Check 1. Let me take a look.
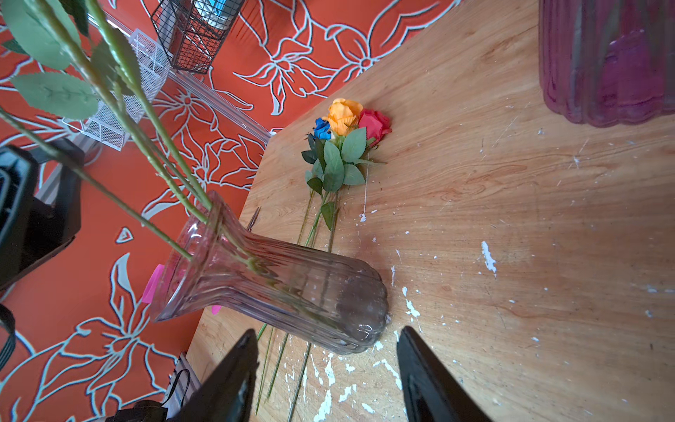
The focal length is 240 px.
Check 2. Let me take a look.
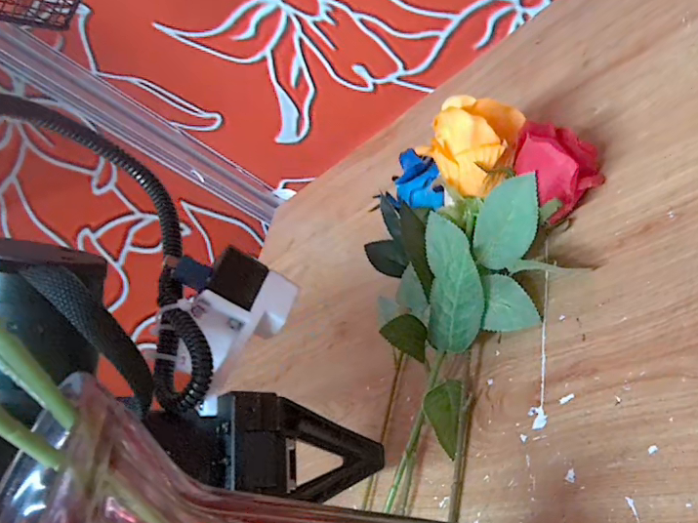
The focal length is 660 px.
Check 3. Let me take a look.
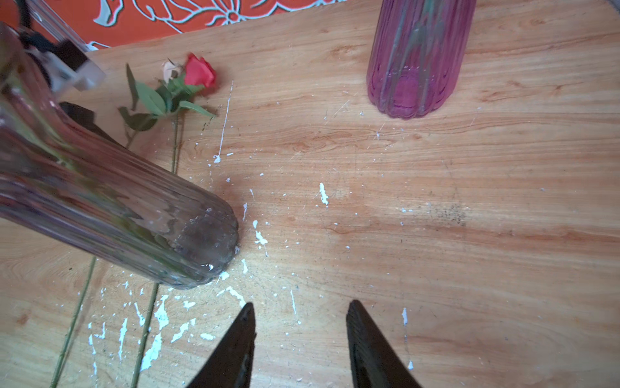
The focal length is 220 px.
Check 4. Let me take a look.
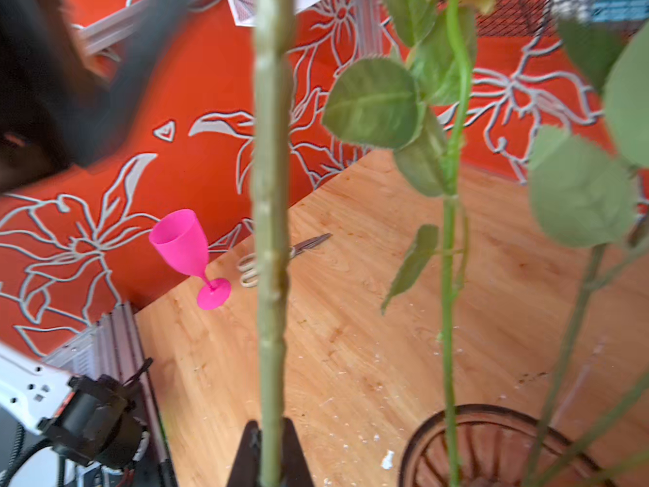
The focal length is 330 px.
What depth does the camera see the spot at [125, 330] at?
593 millimeters.
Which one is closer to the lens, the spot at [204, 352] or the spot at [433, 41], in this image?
The spot at [433, 41].
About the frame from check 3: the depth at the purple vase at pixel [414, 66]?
233 millimeters.
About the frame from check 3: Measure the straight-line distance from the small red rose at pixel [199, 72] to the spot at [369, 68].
285 millimeters.
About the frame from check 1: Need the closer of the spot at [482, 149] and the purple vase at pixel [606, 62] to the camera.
The purple vase at pixel [606, 62].
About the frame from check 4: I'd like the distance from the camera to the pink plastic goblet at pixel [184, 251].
500 millimeters.
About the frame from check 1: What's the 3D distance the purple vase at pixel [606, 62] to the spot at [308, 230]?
405 millimeters.
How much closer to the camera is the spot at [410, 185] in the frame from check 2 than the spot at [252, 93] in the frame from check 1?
261 millimeters.
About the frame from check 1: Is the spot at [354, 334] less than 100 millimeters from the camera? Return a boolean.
False
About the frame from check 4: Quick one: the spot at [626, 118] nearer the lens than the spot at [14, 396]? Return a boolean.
True
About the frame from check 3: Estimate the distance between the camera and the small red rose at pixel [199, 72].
375 millimeters.
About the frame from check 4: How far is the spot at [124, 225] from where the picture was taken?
591 millimeters.
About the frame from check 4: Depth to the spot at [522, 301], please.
488 millimeters.
